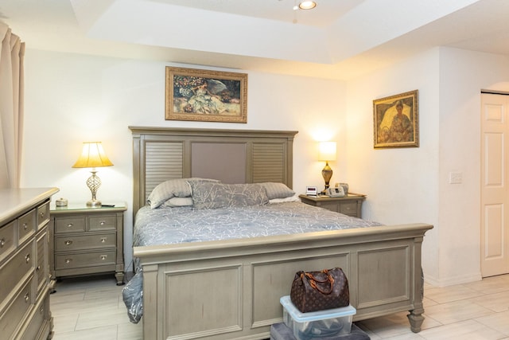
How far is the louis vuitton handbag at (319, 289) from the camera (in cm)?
185.5
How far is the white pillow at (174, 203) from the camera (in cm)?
333.0
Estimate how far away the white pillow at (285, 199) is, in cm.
380.9
